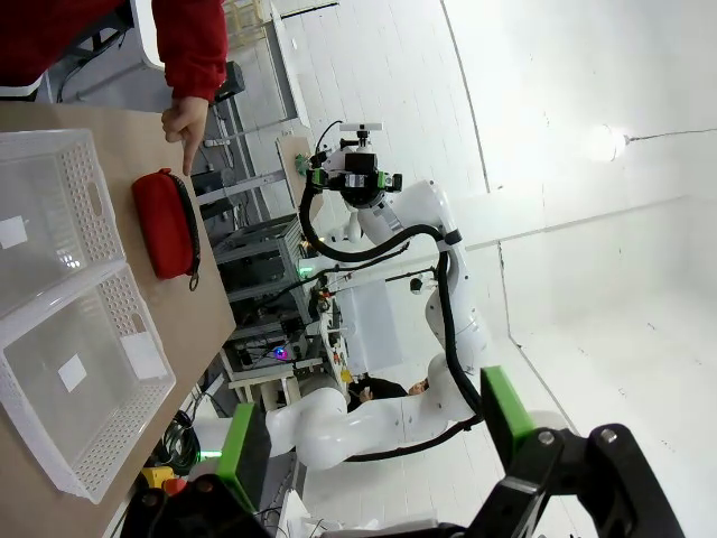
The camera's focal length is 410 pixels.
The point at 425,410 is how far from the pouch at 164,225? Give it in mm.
675 mm.
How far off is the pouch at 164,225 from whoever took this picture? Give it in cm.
71.5 cm.
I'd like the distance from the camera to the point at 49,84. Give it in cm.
124.4 cm.
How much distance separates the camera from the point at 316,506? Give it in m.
3.154 m.
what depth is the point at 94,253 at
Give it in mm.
529 mm.
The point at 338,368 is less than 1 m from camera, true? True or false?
False.
